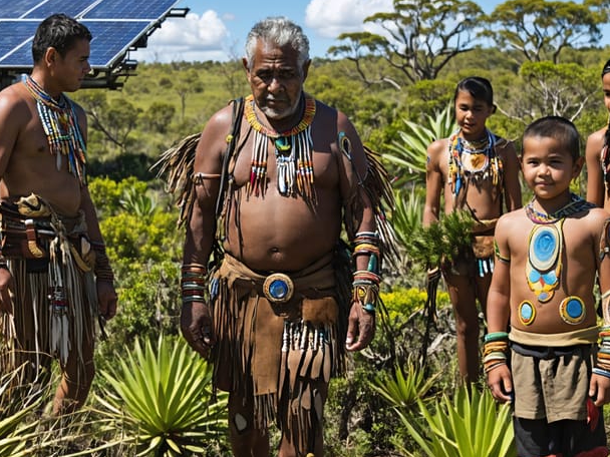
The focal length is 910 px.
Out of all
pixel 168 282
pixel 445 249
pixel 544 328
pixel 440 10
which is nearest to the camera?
pixel 544 328

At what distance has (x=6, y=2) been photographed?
14077mm

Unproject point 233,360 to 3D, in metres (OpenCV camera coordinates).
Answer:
(-0.29, 0.54, 3.70)

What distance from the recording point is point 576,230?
3.42 m

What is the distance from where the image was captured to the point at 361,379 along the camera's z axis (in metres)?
5.46

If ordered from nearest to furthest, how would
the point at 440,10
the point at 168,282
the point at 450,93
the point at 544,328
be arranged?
the point at 544,328 → the point at 168,282 → the point at 450,93 → the point at 440,10

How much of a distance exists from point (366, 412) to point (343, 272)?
1978 millimetres

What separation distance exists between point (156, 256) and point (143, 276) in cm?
157

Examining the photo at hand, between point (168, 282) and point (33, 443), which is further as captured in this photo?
point (168, 282)

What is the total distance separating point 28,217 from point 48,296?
362 millimetres

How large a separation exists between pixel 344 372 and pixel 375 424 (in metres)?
1.57

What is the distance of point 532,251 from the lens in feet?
11.4

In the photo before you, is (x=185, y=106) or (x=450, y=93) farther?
(x=185, y=106)

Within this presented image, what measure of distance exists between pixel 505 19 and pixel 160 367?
35.0m

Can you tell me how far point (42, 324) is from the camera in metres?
3.99

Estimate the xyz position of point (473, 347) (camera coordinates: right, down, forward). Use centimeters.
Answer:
(95, 67, 516)

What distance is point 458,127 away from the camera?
5533mm

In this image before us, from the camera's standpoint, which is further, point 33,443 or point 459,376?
point 459,376

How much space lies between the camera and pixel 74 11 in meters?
13.5

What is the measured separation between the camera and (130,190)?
41.5ft

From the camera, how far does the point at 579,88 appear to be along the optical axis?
18591 mm

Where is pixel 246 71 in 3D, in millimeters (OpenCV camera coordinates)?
(-232, -620, 3585)

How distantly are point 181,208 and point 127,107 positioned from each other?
1110 inches
